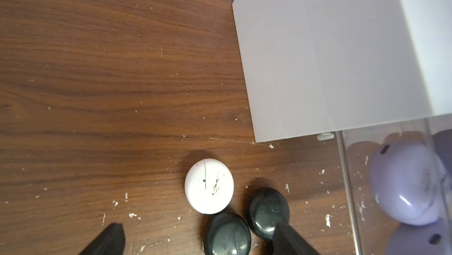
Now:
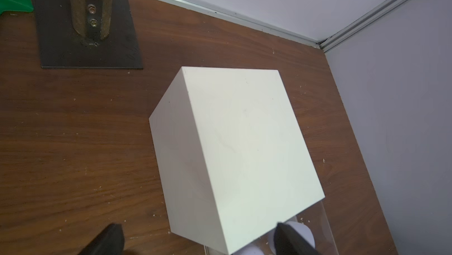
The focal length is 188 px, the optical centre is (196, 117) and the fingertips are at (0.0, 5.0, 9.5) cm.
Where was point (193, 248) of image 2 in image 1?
[281, 167]
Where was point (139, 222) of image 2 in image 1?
[220, 123]
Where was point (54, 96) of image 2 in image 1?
out of view
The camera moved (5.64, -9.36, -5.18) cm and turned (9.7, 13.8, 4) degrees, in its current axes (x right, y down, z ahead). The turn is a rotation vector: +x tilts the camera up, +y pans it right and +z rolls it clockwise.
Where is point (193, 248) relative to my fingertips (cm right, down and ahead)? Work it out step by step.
Match in image 1: (281, 167)
Lens distortion: small, but non-square pixels can throw off triangulation
Depth ≈ 28.4 cm
Right of the camera ≈ -0.4 cm
Down from the camera ≈ 18.4 cm
Offset = (right, down, depth) - fingertips = (-0.4, 18.4, 28.4) - (0.0, 5.0, 9.5) = (-0.4, 13.4, 18.9) cm
Between the fingers? no
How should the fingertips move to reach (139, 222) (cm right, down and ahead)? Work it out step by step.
Match in image 1: (220, 123)
Lens distortion: small, but non-square pixels can throw off triangulation
Depth ≈ 26.2 cm
Right of the camera ≈ -7.9 cm
Down from the camera ≈ 13.6 cm
Offset = (right, down, depth) - fingertips = (-7.9, 13.6, 26.2) - (0.0, 5.0, 9.5) = (-7.9, 8.6, 16.7) cm
Between the fingers? no
